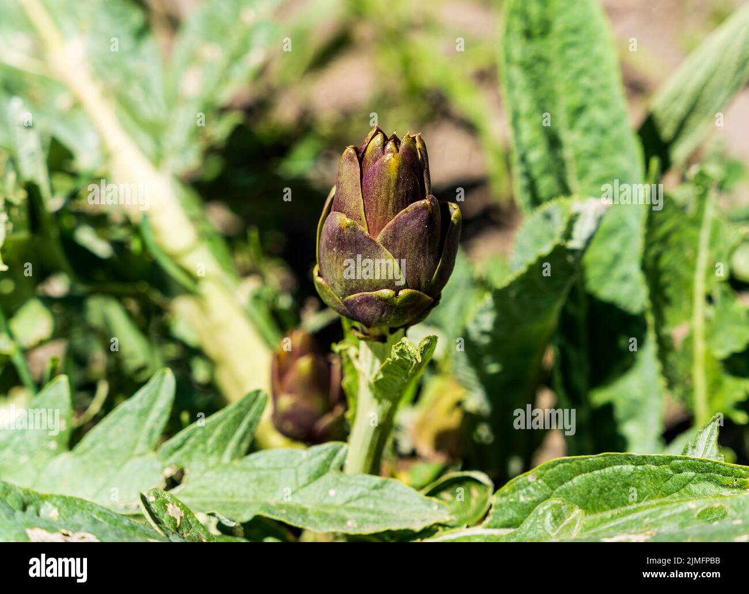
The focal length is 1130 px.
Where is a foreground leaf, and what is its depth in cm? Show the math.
Position in the image: (311, 493)
Endpoints: (179, 488), (446, 508)
Span in pixels = sqrt((446 - 179)^2 + (508 - 488)^2) = 268 px
Physical span: about 11.8 cm
Distance from the camera = focal length * physical span / span in pixels = 1130 * 11.8 / 268 = 49.8 cm
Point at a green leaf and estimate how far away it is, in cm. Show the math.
Position in the image: (526, 316)
Endpoints: (494, 466), (564, 201)
Span in pixels = sqrt((564 - 494)^2 + (466 - 201)^2) = 274 px
Physical span: about 13.6 cm
Distance from the camera = focal length * physical span / span in pixels = 1130 * 13.6 / 274 = 56.1 cm
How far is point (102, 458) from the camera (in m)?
0.525
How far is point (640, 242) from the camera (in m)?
0.582
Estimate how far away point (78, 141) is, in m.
0.786
